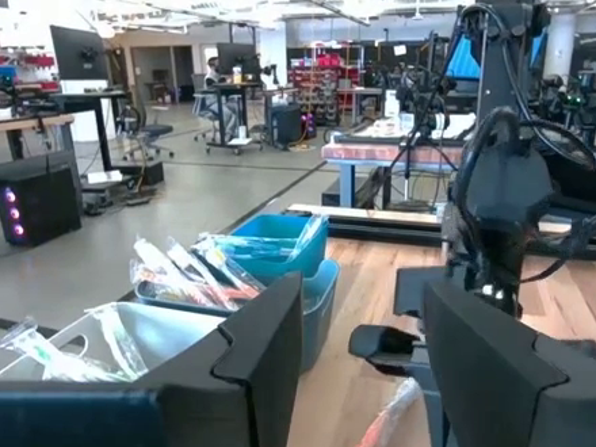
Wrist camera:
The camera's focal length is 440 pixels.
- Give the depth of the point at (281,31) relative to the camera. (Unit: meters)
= 5.303
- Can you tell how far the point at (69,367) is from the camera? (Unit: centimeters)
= 36.4
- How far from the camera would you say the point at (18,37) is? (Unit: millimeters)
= 4547
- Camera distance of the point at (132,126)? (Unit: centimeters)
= 506.1
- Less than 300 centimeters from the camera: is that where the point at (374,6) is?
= No.
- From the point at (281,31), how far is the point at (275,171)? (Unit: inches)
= 69.3
